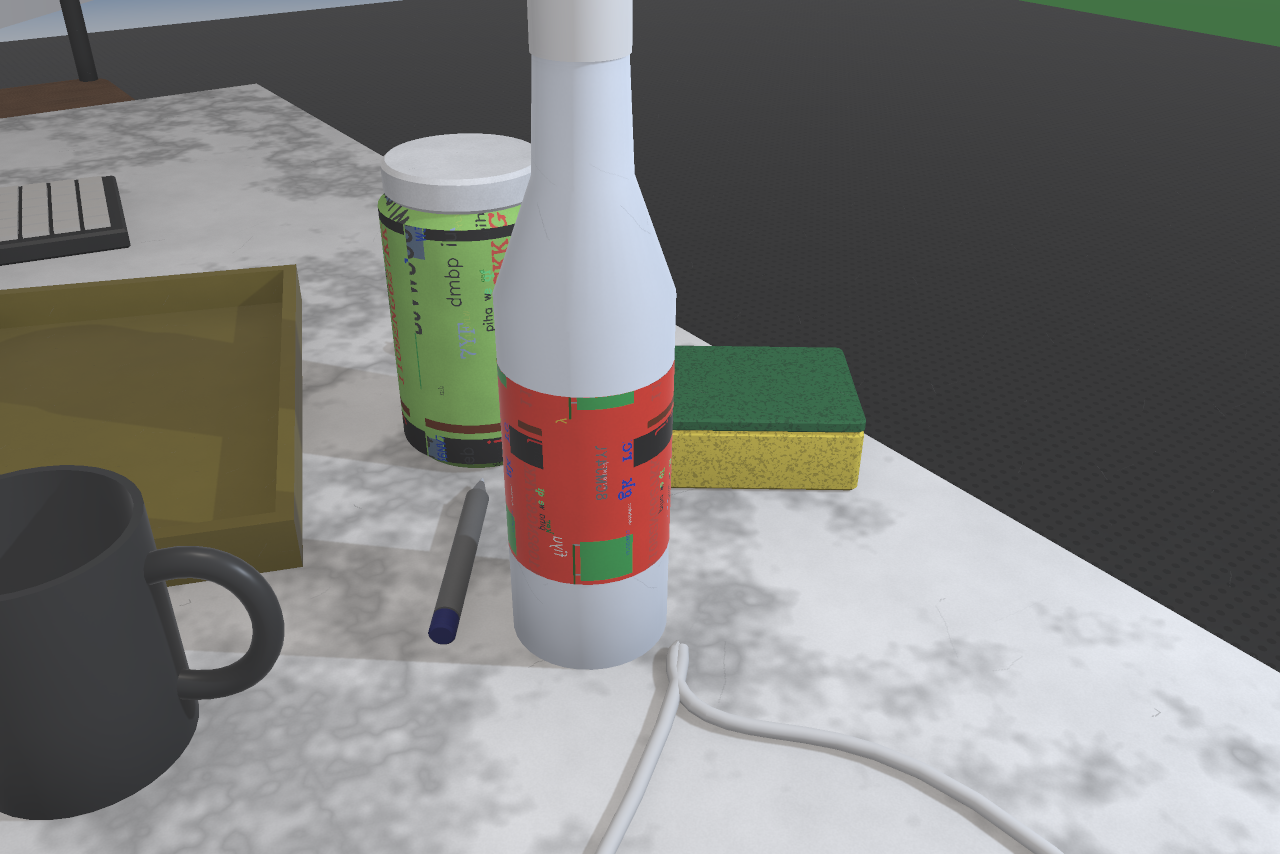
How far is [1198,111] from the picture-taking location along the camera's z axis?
342.8 cm

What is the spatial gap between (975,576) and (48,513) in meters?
0.35

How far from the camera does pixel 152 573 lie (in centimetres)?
33.2

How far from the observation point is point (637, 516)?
0.37m

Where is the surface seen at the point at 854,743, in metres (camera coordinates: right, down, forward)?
(0.072, 0.106, 0.364)

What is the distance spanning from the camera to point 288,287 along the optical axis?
0.64 m

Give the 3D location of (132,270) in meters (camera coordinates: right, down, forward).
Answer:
(-0.335, -0.103, 0.716)

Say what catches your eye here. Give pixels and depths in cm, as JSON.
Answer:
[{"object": "mug", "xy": [102, 642], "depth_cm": 32.1}, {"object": "bottle", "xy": [585, 357], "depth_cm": 33.4}]

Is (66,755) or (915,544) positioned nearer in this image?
(66,755)

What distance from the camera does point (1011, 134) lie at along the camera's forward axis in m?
3.18

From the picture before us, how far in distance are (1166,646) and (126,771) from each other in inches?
14.61

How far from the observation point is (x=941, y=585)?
1.458 feet

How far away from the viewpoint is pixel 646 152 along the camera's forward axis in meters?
2.99

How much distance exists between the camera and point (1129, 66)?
3962 millimetres

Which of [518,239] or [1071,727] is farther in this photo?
[1071,727]

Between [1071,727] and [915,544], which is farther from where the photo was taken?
[915,544]

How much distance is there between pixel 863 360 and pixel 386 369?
4.724ft

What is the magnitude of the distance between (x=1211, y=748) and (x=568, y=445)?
0.24 m
